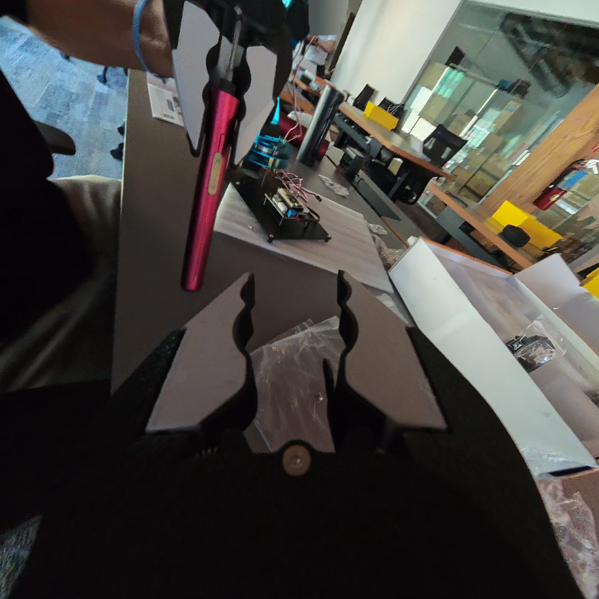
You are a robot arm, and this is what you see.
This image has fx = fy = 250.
camera-to-surface at <547, 495> distance (centimeters) = 23.1
distance camera to the surface at <160, 106> (centimeters) = 55.3
camera range to the surface at <117, 108> (centimeters) = 204.3
measured depth of the surface at <546, 517> (centimeters) = 4.7
the surface at <325, 63> depth (centimeters) = 358.4
the surface at <117, 108>–the surface at <445, 348> distance (centimeters) = 288.8
depth to the surface at <445, 348> (centimeters) = 35.1
